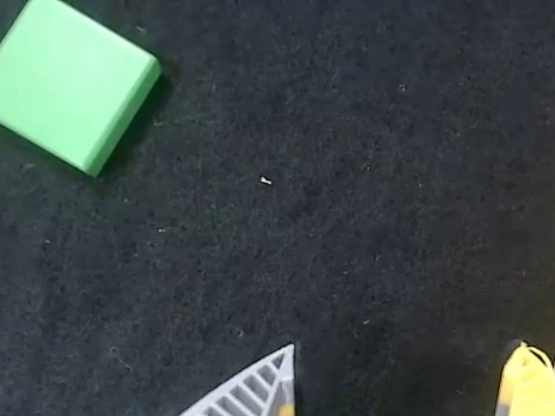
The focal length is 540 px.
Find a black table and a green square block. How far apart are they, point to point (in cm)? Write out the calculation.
Black table: at (378, 179), depth: about 15.6 cm
Green square block: at (65, 81), depth: about 14.3 cm
Offset across the image: about 8.6 cm
Depth offset = 15.6 - 14.3 = 1.3 cm
Straight-line distance = sqrt(offset across the image^2 + depth offset^2) = sqrt(8.6^2 + 1.3^2) = 8.7 cm
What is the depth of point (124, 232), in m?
0.149
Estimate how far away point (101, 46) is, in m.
0.144
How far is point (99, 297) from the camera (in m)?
0.147
